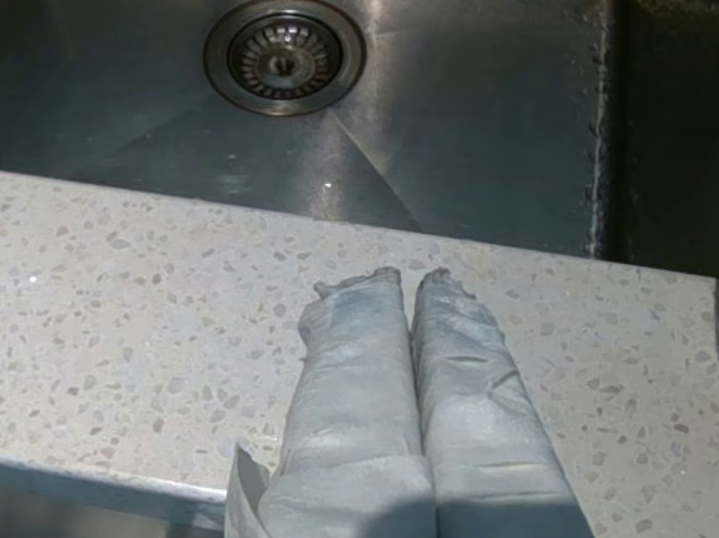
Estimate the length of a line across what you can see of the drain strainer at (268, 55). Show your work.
True span ≈ 11.7 cm
Opposite edges: (204, 55), (362, 55)
Apparent span = 362 - 204 = 158 px
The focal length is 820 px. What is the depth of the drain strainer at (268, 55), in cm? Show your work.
Distance from the camera = focal length * true span / apparent span = 820 * 11.7 / 158 = 60.7 cm
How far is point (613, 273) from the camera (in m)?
0.263
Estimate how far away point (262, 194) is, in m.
0.553
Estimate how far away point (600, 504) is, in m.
0.231
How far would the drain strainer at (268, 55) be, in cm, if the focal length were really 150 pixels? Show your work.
Distance from the camera = focal length * true span / apparent span = 150 * 11.7 / 158 = 11.1 cm
